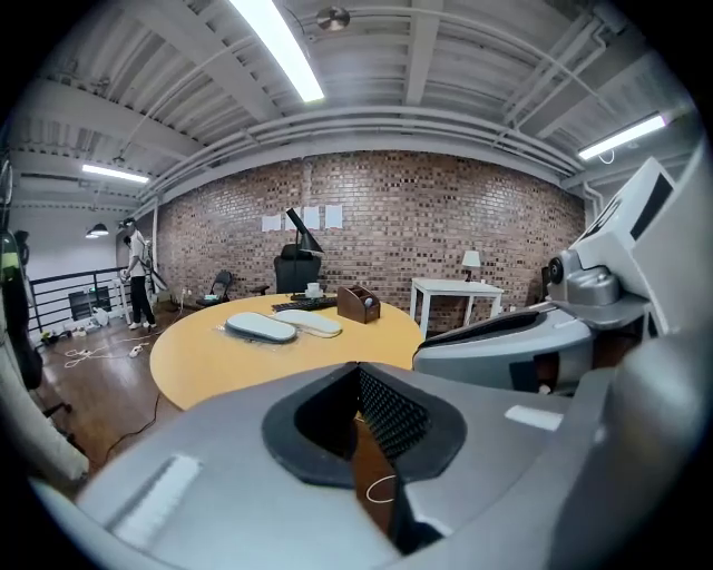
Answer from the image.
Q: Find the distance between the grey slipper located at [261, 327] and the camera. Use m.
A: 0.47 m.
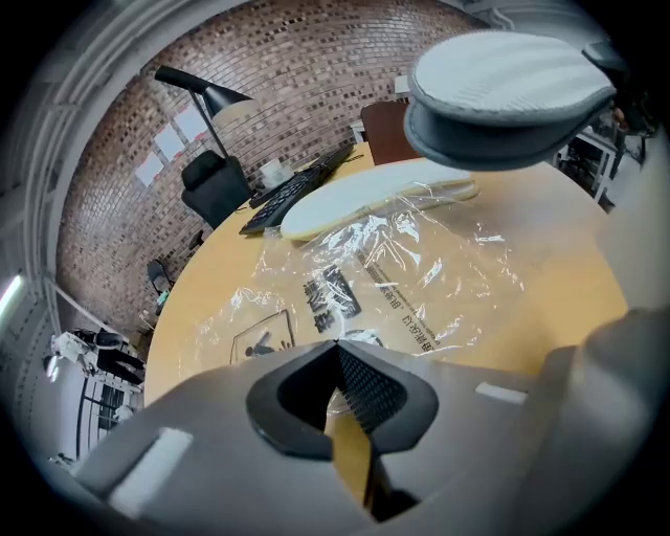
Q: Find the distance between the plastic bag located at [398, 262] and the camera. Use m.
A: 0.14 m.
